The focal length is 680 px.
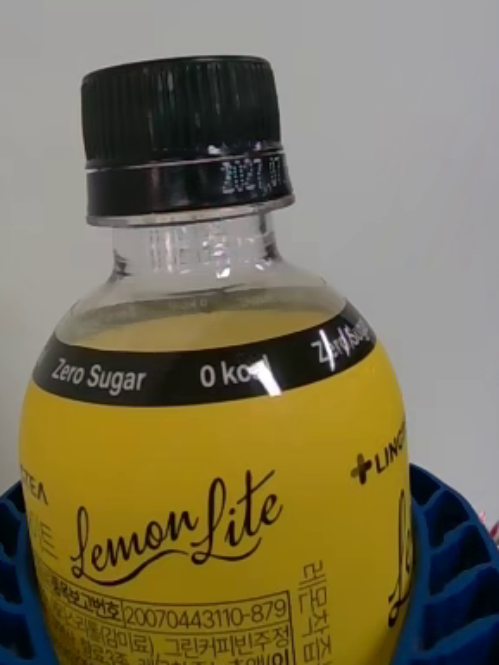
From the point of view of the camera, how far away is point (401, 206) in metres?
0.33

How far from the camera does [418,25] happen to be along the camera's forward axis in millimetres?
294

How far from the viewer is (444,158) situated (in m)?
0.35

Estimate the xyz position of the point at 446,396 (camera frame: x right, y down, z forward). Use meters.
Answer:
(0.128, 0.041, 0.450)

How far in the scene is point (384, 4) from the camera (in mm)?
271

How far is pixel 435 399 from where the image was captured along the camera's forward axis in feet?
1.44

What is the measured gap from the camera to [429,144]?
1.095ft

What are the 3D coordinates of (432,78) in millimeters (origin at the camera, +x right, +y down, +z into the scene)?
(88, -122, 317)

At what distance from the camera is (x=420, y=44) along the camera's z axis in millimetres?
300

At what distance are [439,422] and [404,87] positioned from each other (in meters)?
0.24

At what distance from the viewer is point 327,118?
0.876ft

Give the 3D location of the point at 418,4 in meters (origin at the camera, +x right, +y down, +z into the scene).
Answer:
(0.075, -0.145, 0.289)

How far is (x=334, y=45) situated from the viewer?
25.6cm
